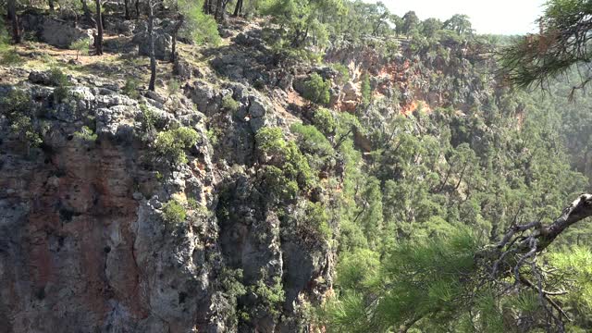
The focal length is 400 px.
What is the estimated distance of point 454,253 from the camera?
393 cm

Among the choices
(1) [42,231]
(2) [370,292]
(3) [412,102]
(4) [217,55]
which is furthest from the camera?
(3) [412,102]

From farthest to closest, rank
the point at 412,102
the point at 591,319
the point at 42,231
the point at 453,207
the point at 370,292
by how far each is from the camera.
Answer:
the point at 412,102, the point at 453,207, the point at 42,231, the point at 370,292, the point at 591,319

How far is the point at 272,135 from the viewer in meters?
22.7

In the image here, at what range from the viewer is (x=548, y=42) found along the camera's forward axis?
4191 mm

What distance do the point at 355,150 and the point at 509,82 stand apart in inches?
1532

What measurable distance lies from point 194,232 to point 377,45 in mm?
43543

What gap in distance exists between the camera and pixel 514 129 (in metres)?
71.4

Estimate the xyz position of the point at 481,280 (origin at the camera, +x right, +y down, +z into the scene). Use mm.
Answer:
(1650, 1016, 3568)

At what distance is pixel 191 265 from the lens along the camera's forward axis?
18.5 metres

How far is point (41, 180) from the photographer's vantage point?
708 inches

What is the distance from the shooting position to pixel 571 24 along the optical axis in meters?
4.21

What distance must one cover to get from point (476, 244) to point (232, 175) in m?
18.8

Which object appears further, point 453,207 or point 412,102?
point 412,102

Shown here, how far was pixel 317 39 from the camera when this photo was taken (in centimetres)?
3512

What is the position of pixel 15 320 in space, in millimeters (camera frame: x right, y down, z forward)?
(-12334, 6766, 17625)

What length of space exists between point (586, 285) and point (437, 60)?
219 feet

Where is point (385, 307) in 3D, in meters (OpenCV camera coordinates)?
(0.90, 1.42, 4.04)

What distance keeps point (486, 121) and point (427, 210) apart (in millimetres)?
32422

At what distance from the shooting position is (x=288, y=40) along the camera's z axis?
1244 inches

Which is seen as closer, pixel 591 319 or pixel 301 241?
pixel 591 319

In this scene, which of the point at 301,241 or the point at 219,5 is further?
the point at 219,5

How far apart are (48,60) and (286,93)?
50.1 feet
